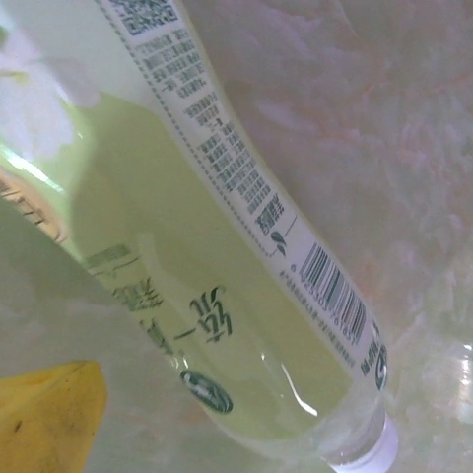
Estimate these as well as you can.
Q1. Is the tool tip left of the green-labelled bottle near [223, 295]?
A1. No.

